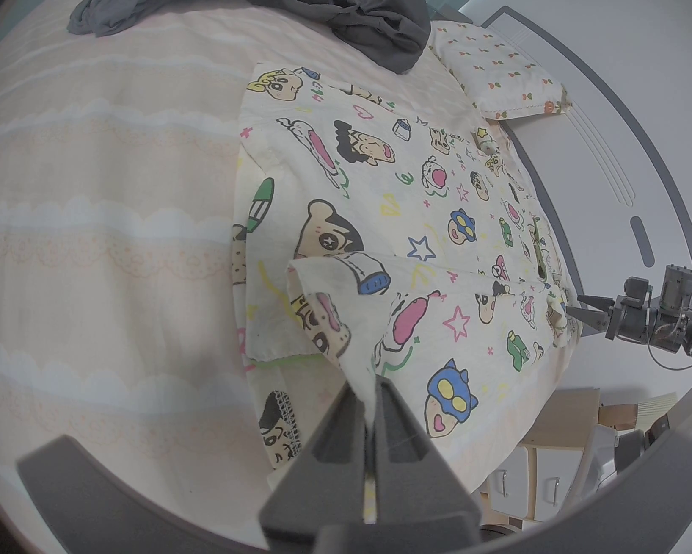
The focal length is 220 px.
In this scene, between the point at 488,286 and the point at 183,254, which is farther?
the point at 488,286

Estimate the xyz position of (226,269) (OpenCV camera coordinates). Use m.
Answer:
(-0.058, -0.003, 0.101)

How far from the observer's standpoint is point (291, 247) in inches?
4.32

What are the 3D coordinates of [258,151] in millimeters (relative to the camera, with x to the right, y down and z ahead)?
(-54, -74, 116)

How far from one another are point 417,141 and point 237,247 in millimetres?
221

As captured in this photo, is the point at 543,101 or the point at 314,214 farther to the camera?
the point at 543,101

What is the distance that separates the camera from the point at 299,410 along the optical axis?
0.10 meters

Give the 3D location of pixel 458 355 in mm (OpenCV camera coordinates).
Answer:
(75, 55, 134)

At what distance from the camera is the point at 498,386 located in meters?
0.16

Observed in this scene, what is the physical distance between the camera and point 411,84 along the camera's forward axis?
0.28 meters

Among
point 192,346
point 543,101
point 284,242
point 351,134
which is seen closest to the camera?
point 192,346

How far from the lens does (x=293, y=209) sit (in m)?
0.12

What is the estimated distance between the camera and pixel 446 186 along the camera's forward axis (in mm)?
212

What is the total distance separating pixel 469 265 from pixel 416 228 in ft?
0.25

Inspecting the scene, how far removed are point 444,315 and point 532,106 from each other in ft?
2.81

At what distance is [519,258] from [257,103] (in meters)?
0.36

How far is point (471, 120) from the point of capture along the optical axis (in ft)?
1.20

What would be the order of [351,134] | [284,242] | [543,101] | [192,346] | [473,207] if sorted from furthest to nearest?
[543,101] > [473,207] > [351,134] > [284,242] > [192,346]

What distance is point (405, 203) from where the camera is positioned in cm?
17.0

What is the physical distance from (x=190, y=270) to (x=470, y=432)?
0.707 ft

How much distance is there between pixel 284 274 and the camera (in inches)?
4.17

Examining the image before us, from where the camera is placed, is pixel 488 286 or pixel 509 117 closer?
pixel 488 286

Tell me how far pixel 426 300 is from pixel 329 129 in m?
0.15
